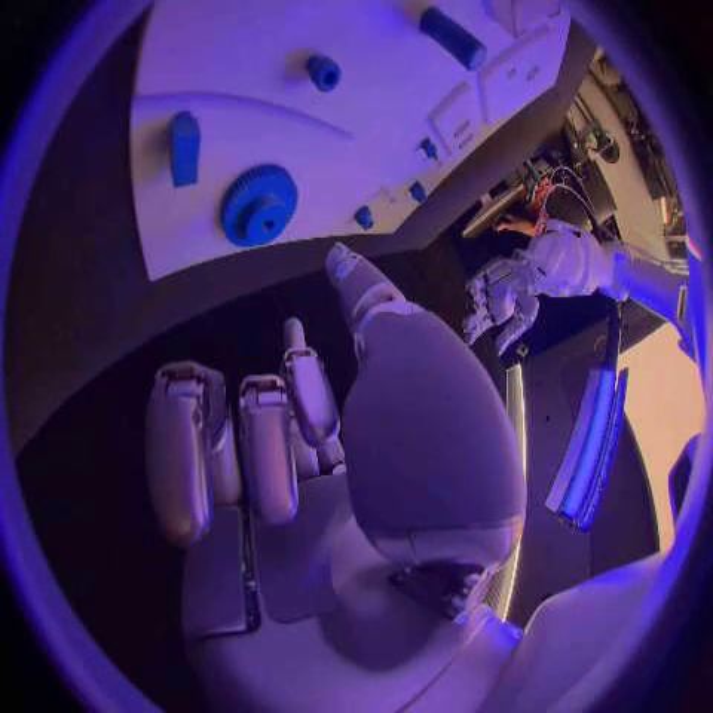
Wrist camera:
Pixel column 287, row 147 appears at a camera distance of 10.1 centimeters.
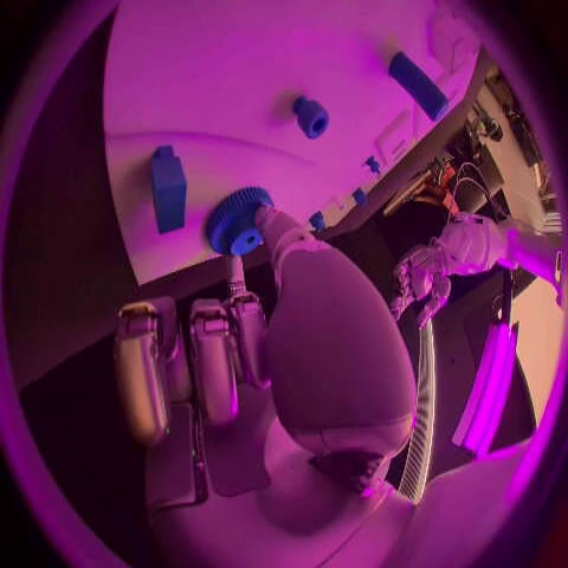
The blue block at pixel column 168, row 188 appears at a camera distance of 4.5 centimeters.
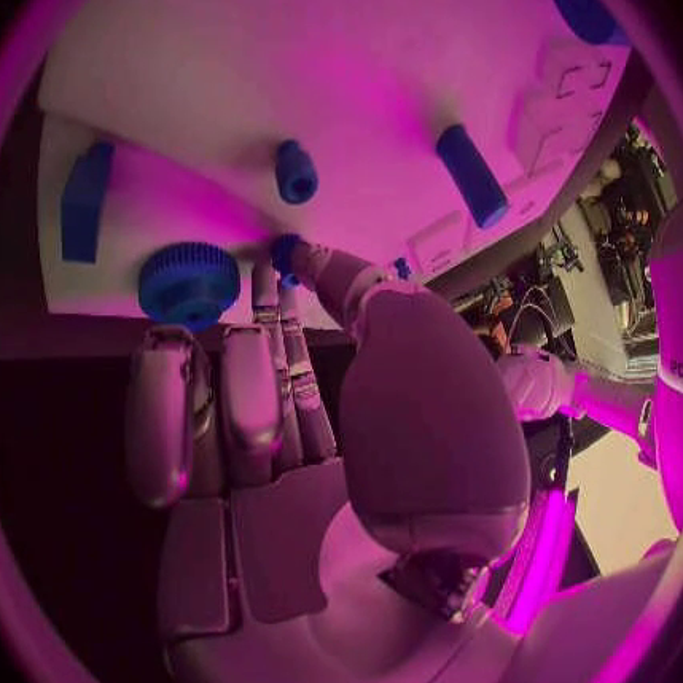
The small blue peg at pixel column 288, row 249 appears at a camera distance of 11.2 centimeters.
